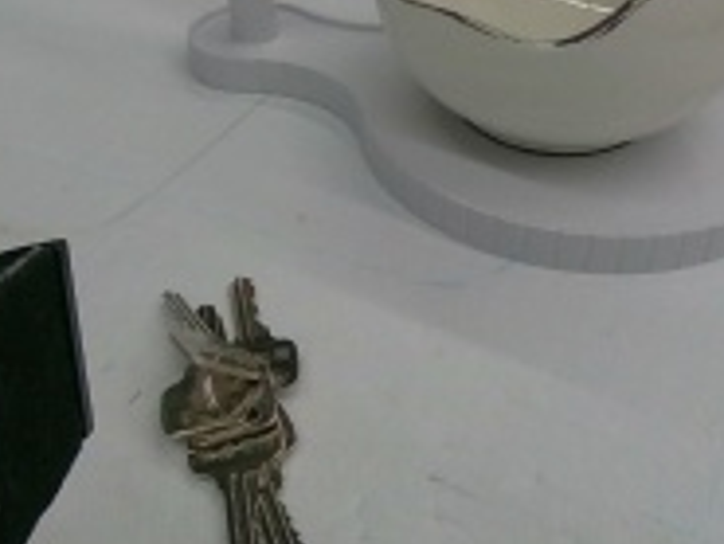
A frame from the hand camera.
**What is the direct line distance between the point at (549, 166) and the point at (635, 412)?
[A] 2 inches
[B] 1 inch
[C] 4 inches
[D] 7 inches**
[C]

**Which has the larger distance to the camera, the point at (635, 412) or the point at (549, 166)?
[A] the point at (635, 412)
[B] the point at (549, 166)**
[B]

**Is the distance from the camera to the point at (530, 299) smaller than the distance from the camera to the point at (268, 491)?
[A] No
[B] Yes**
[A]

